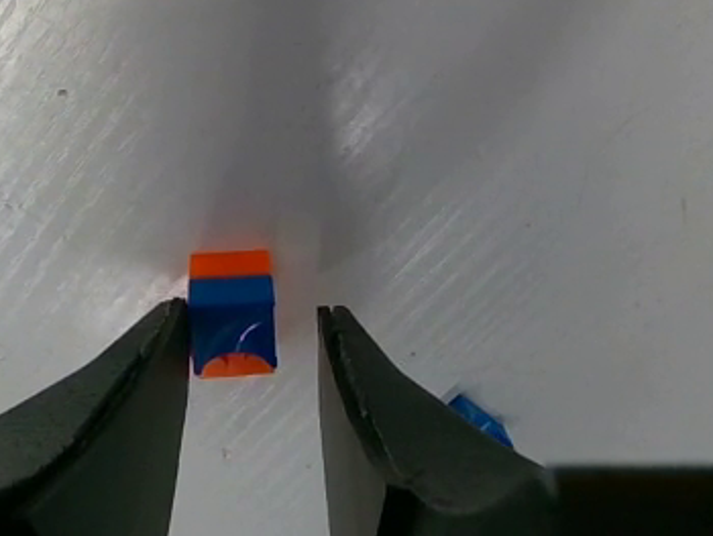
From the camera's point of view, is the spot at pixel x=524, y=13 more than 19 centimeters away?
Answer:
No.
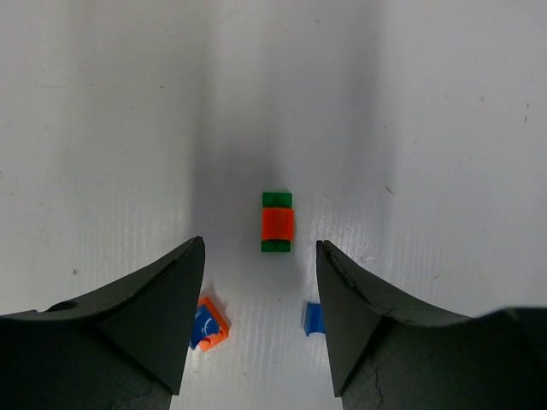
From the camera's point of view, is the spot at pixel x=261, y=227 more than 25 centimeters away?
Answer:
No.
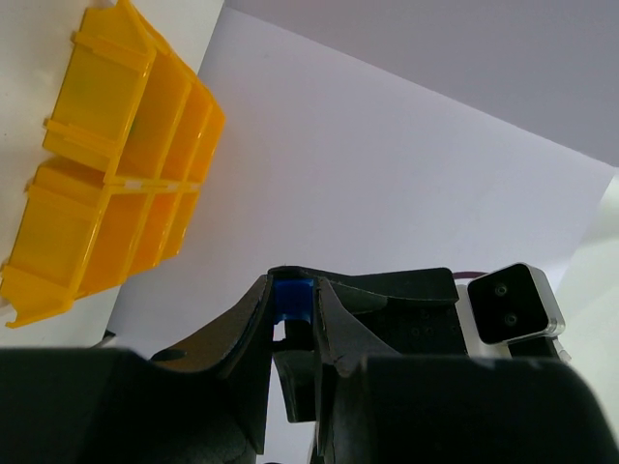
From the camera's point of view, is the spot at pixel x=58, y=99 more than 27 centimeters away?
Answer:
Yes.
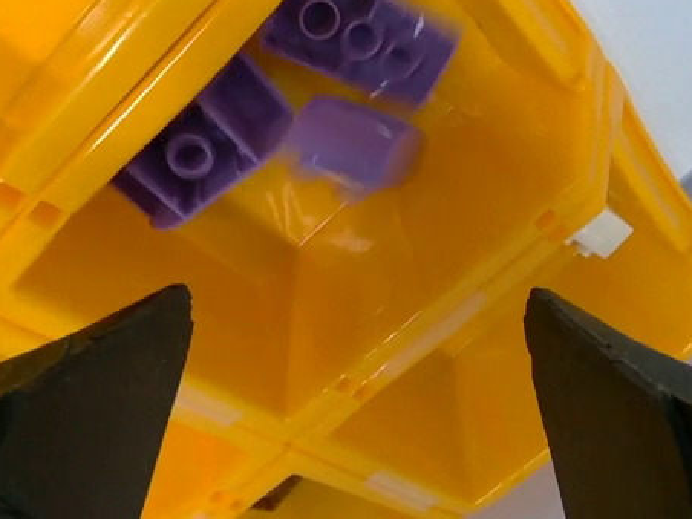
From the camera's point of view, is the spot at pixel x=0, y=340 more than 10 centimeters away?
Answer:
Yes.
